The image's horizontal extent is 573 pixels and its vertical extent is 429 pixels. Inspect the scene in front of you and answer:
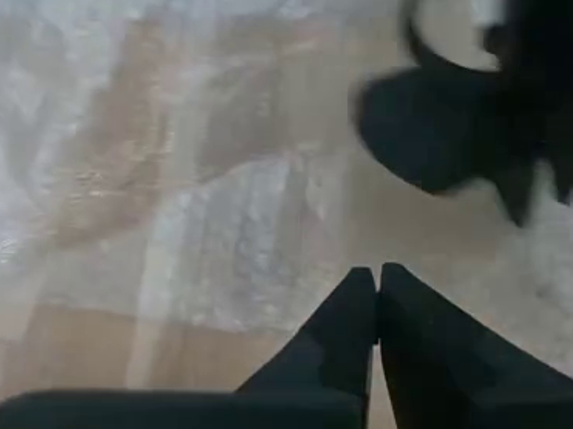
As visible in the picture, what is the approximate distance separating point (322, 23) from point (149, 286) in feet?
0.647

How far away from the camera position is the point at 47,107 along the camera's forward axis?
0.285 m

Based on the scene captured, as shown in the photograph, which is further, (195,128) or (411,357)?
(195,128)

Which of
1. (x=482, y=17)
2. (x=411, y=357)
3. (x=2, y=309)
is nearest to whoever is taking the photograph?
(x=411, y=357)

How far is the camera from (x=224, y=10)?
32.0 centimetres

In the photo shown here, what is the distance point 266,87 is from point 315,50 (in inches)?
1.71

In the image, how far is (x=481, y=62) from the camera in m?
0.327

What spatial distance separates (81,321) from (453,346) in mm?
219

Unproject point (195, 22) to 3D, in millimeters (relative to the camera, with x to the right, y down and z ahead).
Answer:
(-57, -120, 314)

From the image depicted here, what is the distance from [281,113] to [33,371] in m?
0.183

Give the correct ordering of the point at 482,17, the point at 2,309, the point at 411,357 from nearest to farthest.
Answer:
the point at 411,357 → the point at 2,309 → the point at 482,17

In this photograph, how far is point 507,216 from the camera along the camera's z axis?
289mm

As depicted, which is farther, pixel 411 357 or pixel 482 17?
pixel 482 17

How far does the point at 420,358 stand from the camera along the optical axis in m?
0.073

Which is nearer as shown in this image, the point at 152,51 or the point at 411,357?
the point at 411,357

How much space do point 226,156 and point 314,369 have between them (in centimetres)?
23.1

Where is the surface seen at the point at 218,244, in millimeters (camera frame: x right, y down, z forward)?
(-35, 16, 267)

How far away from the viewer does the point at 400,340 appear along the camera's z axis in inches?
3.25

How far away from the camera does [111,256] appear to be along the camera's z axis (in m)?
0.259

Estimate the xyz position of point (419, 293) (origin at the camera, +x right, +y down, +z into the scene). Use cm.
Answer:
(2.4, 1.4, 8.9)

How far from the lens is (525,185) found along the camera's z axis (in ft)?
0.800

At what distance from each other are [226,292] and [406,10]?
22.7cm

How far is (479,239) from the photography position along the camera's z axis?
0.926ft
